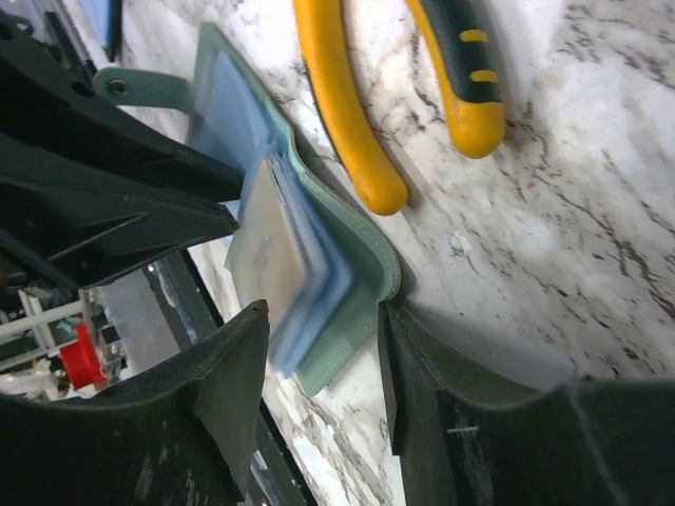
Between the spot at <73, 163> and the spot at <605, 291>, the one closer to the camera is the spot at <605, 291>.
Of the spot at <211, 57> and the spot at <56, 394>, the camera is farther from the spot at <56, 394>.
For the spot at <551, 139> versus the spot at <205, 44>, the deeper object is the spot at <205, 44>.
